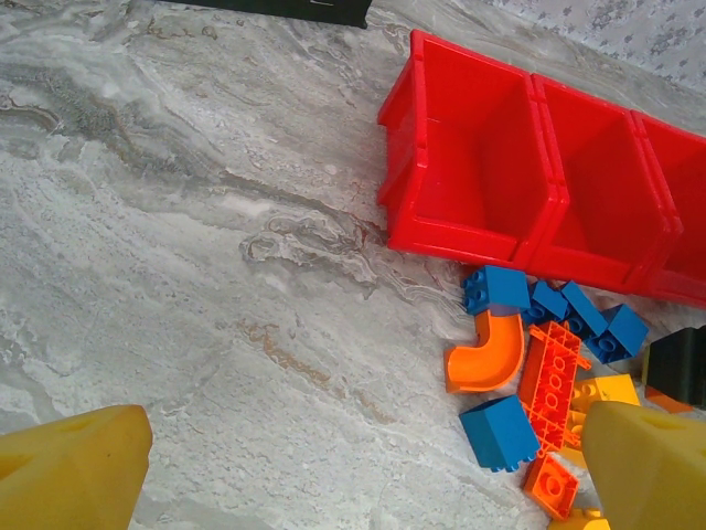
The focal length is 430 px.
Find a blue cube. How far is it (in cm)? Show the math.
Position in the image: (619, 342)
Opposite edges: (596, 356), (637, 315)
Apparent span = sqrt((637 - 596)**2 + (356 - 315)**2) = 58 px
Actual span ~ 5.0 cm
Depth = focal length * actual span / apparent span = 430 * 5.0 / 58 = 37.1 cm
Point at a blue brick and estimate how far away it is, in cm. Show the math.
Position in the image: (503, 441)
Opposite edges: (473, 449), (529, 422)
Apparent span = sqrt((529 - 473)**2 + (449 - 422)**2) = 62 px
Actual span ~ 4.3 cm
Depth = focal length * actual span / apparent span = 430 * 4.3 / 62 = 29.8 cm
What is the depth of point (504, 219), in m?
0.38
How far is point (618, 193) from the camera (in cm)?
41.1
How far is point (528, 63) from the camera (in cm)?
54.4
